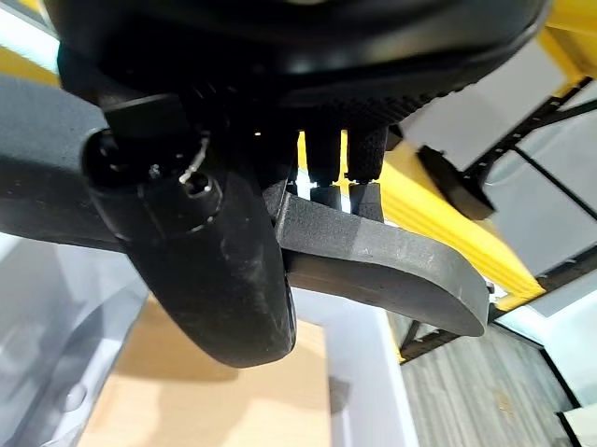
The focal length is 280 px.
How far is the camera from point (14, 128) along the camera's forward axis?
6.1 centimetres

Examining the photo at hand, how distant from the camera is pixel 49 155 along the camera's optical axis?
61 mm

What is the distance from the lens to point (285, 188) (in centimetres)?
8.3

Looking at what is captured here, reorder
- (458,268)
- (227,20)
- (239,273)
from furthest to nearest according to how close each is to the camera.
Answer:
(458,268)
(239,273)
(227,20)

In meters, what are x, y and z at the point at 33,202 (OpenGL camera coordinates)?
(-0.062, 0.005, -0.065)

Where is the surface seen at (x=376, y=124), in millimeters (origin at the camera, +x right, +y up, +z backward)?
(20, 25, -73)

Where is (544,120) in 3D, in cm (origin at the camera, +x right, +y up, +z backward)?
(65.4, 27.3, -75.9)

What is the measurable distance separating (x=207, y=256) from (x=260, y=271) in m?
0.014

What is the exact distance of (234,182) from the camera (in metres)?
0.061

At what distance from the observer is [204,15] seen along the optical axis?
45 mm

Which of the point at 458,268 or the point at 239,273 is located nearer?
the point at 239,273

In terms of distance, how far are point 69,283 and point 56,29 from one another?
0.371 meters

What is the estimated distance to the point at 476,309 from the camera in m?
0.097

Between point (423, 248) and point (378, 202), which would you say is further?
point (378, 202)

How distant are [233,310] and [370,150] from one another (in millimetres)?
78

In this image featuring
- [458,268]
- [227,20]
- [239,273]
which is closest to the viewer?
[227,20]

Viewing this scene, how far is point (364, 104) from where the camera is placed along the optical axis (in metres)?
0.061

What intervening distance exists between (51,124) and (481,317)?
0.448 feet

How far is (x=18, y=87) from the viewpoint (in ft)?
0.210

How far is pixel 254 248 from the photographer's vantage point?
66 mm

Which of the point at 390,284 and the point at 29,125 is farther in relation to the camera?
the point at 390,284

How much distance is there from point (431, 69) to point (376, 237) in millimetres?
45

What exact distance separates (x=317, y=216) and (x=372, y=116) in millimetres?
31
